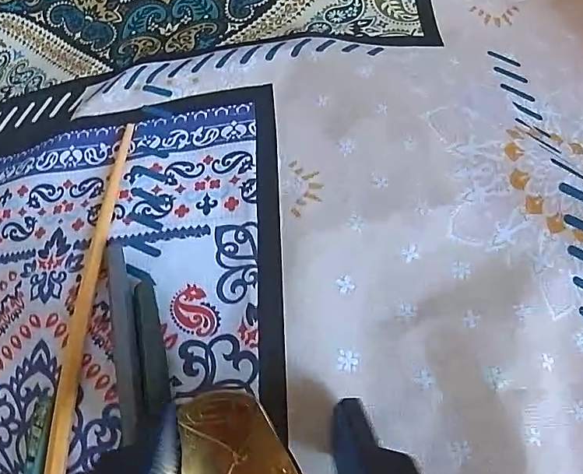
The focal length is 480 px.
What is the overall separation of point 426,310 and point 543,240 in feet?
0.16

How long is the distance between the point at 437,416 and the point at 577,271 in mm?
67

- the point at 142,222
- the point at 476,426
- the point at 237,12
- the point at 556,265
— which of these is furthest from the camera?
the point at 237,12

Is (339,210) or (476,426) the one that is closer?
(476,426)

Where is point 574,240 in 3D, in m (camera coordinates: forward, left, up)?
(0.138, -0.093, 0.001)

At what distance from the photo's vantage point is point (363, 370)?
12.7cm

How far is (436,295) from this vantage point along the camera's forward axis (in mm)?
136

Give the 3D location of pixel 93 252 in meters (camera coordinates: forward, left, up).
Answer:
(0.151, 0.066, -0.004)

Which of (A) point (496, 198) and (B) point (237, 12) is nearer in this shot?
(A) point (496, 198)

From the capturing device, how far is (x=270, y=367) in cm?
13.0

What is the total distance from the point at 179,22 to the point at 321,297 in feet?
0.52

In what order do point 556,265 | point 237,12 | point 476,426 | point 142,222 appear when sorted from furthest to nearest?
1. point 237,12
2. point 142,222
3. point 556,265
4. point 476,426

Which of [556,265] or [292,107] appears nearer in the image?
[556,265]

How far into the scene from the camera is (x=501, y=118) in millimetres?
166

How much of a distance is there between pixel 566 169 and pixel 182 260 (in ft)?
0.43

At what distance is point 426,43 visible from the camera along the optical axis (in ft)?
0.63

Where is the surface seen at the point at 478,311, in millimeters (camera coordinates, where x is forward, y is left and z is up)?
(132, -55, -21)

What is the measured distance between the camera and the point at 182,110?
182mm

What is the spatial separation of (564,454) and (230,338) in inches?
4.08

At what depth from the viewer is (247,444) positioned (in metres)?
0.10

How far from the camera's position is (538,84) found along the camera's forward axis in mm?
176

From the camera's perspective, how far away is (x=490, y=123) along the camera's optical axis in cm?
16.4

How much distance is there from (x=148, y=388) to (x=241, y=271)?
45 millimetres
